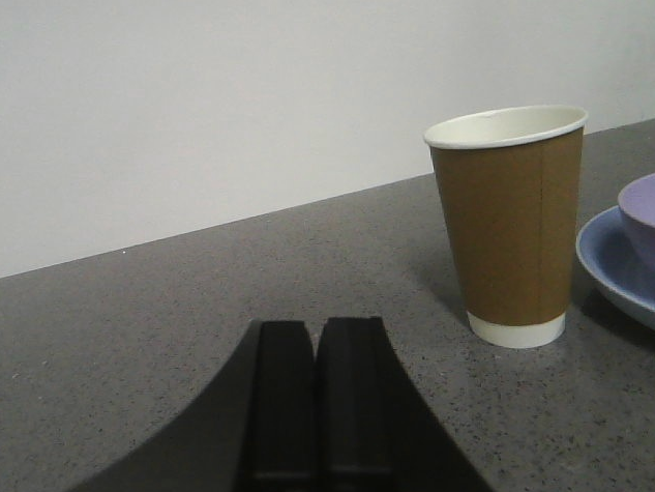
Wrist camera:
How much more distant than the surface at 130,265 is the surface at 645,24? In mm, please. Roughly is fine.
The surface at 645,24 is farther by 116mm.

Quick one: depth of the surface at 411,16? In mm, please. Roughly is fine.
634mm, roughly.

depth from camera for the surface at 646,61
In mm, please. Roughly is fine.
720mm or so.

